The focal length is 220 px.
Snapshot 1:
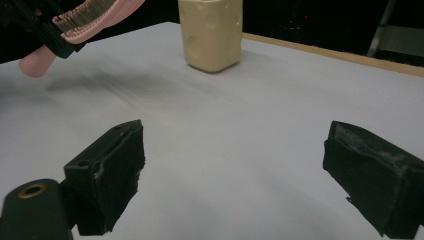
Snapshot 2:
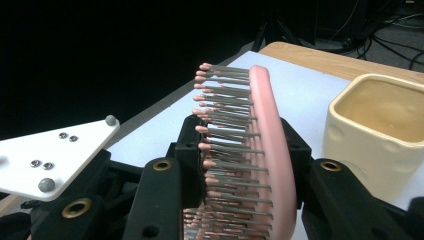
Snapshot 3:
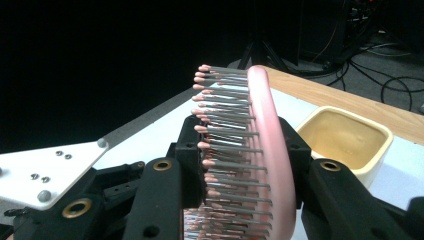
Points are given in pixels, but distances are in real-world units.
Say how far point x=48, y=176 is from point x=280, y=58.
1522 mm.
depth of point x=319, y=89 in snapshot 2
387 mm.
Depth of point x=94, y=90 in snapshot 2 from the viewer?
1100 mm.
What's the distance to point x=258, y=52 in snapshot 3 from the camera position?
1502 mm.
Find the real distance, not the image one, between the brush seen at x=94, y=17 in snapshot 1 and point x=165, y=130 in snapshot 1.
148 mm.
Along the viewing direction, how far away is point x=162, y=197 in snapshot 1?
181 mm.
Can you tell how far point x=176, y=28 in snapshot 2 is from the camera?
1205 mm.
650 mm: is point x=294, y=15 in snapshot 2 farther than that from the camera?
Yes.
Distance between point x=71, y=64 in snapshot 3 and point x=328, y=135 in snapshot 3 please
1108 mm.
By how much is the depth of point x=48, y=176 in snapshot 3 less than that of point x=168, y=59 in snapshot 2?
1132 mm.
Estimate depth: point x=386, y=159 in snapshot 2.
184 mm.
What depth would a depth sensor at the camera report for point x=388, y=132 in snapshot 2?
246 mm.
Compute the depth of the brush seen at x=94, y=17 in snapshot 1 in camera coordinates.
240 mm.
